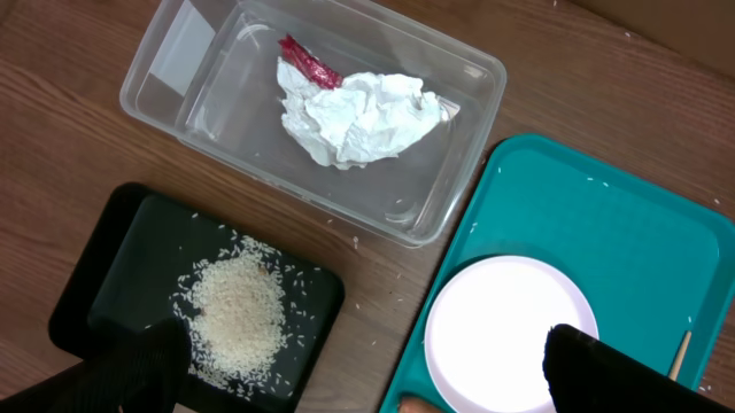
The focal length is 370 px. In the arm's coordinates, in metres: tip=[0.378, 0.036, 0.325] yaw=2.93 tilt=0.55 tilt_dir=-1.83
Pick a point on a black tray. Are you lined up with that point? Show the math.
Black tray: at (154, 235)
Where the gripper would land: (359, 263)
Offset right in the picture ≈ -0.234 m
Offset up in the picture ≈ 0.028 m
Picture right, in the arm's axes = (cos(yaw), sin(yaw)) = (cos(2.93), sin(2.93)) = (-0.978, 0.210)
Picture up, in the arm's axes = (-sin(yaw), cos(yaw)) = (-0.210, -0.978)
Move = offset right · picture right + offset up · picture up = -0.234 · (-0.978, 0.210) + 0.028 · (-0.210, -0.978) = (0.223, -0.077) m
Goal = tip + move = (0.378, 0.036) + (0.223, -0.077) = (0.601, -0.041) m
Length of the move = √(0.223² + (-0.077)²) = 0.236 m
Lined up (within 0.02 m)? 0.236 ≥ 0.02, so no
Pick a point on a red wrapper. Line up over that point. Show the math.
Red wrapper: at (317, 72)
Where the gripper would land: (359, 263)
Offset right in the picture ≈ -0.046 m
Offset up in the picture ≈ 0.201 m
Picture right, in the arm's axes = (cos(yaw), sin(yaw)) = (cos(2.93), sin(2.93)) = (-0.978, 0.210)
Picture up, in the arm's axes = (-sin(yaw), cos(yaw)) = (-0.210, -0.978)
Move = offset right · picture right + offset up · picture up = -0.046 · (-0.978, 0.210) + 0.201 · (-0.210, -0.978) = (0.003, -0.206) m
Goal = tip + move = (0.378, 0.036) + (0.003, -0.206) = (0.381, -0.170) m
Length of the move = √(0.003² + (-0.206)²) = 0.206 m
Already lined up (within 0.02 m)? 0.206 ≥ 0.02, so no
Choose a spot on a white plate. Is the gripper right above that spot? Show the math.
White plate: at (511, 296)
Where the gripper would land: (359, 263)
Offset right in the picture ≈ 0.170 m
Offset up in the picture ≈ -0.035 m
Picture right, in the arm's axes = (cos(yaw), sin(yaw)) = (cos(2.93), sin(2.93)) = (-0.978, 0.210)
Picture up, in the arm's axes = (-sin(yaw), cos(yaw)) = (-0.210, -0.978)
Move = offset right · picture right + offset up · picture up = 0.170 · (-0.978, 0.210) + (-0.035) · (-0.210, -0.978) = (-0.159, 0.070) m
Goal = tip + move = (0.378, 0.036) + (-0.159, 0.070) = (0.219, 0.106) m
Length of the move = √((-0.159)² + 0.070²) = 0.174 m
Lined up (within 0.02 m)? 0.174 ≥ 0.02, so no
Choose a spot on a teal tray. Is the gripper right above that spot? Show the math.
Teal tray: at (563, 210)
Where the gripper would land: (359, 263)
Offset right in the picture ≈ 0.233 m
Offset up in the picture ≈ 0.062 m
Picture right, in the arm's axes = (cos(yaw), sin(yaw)) = (cos(2.93), sin(2.93)) = (-0.978, 0.210)
Picture up, in the arm's axes = (-sin(yaw), cos(yaw)) = (-0.210, -0.978)
Move = offset right · picture right + offset up · picture up = 0.233 · (-0.978, 0.210) + 0.062 · (-0.210, -0.978) = (-0.241, -0.012) m
Goal = tip + move = (0.378, 0.036) + (-0.241, -0.012) = (0.137, 0.024) m
Length of the move = √((-0.241)² + (-0.012)²) = 0.241 m
Lined up (within 0.02 m)? 0.241 ≥ 0.02, so no
